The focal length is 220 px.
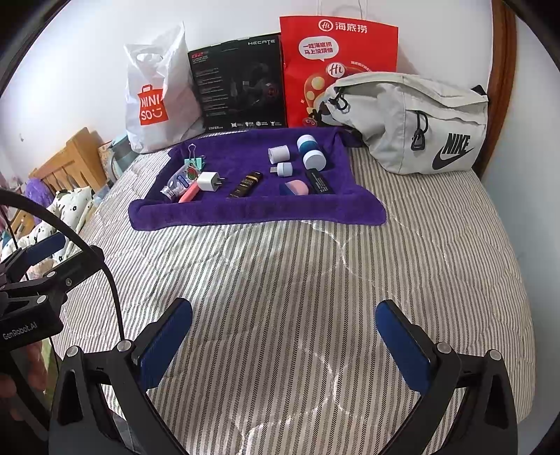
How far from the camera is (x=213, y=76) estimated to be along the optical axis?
0.360 m

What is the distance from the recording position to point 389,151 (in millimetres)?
310

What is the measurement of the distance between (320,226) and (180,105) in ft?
1.412

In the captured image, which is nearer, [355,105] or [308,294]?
[308,294]

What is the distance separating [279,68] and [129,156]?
505mm

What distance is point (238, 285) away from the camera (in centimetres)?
24.0

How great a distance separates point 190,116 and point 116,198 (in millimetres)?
267

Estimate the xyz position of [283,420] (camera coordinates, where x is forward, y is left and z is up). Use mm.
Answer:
(148, 1, -171)

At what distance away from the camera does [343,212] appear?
10.54 inches

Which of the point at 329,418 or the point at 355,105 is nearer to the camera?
the point at 329,418

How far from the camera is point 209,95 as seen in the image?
402mm

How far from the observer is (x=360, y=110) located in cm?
29.7

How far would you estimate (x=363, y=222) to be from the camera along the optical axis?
0.894ft

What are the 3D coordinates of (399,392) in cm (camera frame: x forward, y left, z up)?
(15.0, -11.4, -15.4)

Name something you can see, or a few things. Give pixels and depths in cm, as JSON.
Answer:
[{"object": "striped bed", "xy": [402, 252], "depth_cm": 24.7}]

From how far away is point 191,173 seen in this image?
339mm

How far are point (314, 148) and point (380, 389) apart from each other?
0.347 metres

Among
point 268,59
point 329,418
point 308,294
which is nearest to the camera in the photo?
point 329,418
